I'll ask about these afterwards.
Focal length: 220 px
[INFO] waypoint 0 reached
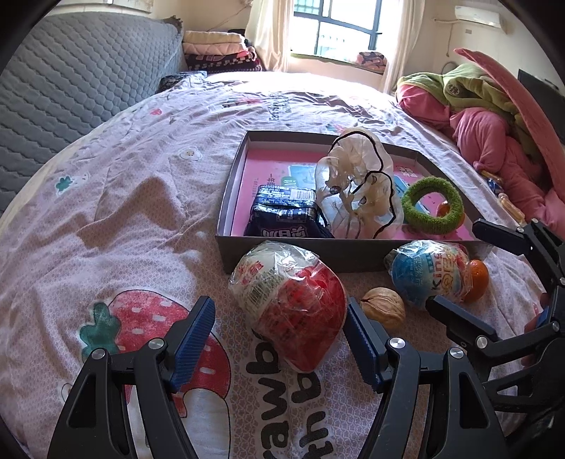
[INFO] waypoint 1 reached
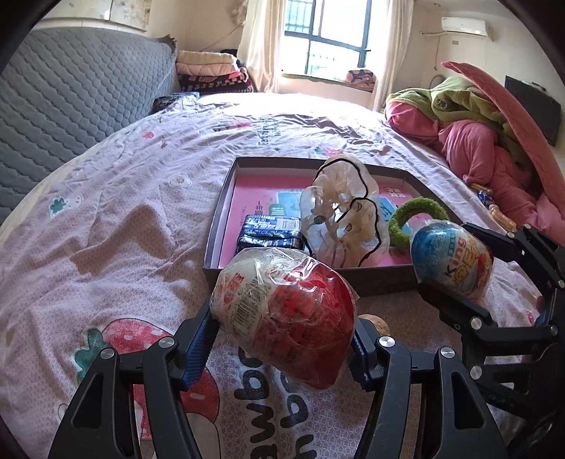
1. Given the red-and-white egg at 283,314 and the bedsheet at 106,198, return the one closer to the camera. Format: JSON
{"result": "red-and-white egg"}
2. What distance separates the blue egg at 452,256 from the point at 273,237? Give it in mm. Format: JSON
{"result_mm": 131}
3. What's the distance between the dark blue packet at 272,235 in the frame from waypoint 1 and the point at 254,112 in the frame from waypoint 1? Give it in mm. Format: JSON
{"result_mm": 665}
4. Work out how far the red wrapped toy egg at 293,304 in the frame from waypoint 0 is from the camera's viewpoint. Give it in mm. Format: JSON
{"result_mm": 94}
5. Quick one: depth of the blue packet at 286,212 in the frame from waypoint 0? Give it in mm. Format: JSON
{"result_mm": 163}
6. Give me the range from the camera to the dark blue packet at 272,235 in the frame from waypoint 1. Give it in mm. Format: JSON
{"result_mm": 175}
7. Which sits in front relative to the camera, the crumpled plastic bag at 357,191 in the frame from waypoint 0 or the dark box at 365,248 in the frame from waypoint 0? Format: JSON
{"result": "dark box"}
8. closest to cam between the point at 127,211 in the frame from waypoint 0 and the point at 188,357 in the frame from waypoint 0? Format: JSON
{"result": "point at 188,357 in the frame from waypoint 0"}
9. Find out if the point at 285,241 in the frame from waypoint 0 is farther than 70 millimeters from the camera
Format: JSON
{"result": true}
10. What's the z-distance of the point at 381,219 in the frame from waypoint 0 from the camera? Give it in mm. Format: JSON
{"result_mm": 170}
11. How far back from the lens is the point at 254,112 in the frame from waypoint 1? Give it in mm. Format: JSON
{"result_mm": 661}
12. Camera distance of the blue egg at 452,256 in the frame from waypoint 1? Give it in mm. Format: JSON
{"result_mm": 100}
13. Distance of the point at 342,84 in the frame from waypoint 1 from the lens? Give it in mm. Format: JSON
{"result_mm": 2239}
